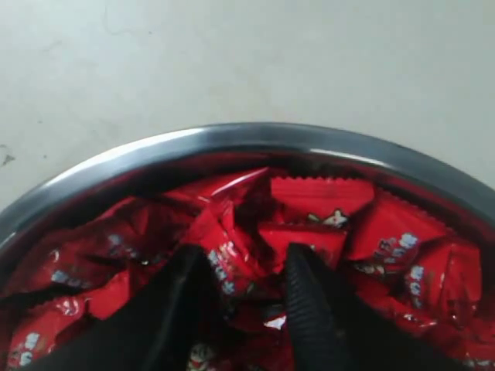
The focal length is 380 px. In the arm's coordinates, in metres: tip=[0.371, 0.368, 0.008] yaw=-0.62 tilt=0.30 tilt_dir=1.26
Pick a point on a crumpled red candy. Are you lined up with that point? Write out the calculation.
Crumpled red candy: pixel (233, 250)
Going straight down, the gripper lands at: (244, 270)
Offset right in the picture ≈ -0.003 m
Offset up in the picture ≈ 0.009 m
Picture right, in the arm's axes = (cos(yaw), sin(yaw)) = (cos(-0.62), sin(-0.62)) = (0.814, -0.581)
Picture up, in the arm's axes = (-sin(yaw), cos(yaw)) = (0.581, 0.814)
Move = offset right × picture right + offset up × picture up = -0.003 × (0.814, -0.581) + 0.009 × (0.581, 0.814) = (0.003, 0.009) m
Goal = tip + move = (0.371, 0.368) + (0.003, 0.009) = (0.374, 0.377) m
Length of the move = √(0.003² + 0.009²) = 0.009 m
Lined up (within 0.02 m)? 0.009 < 0.02, so yes
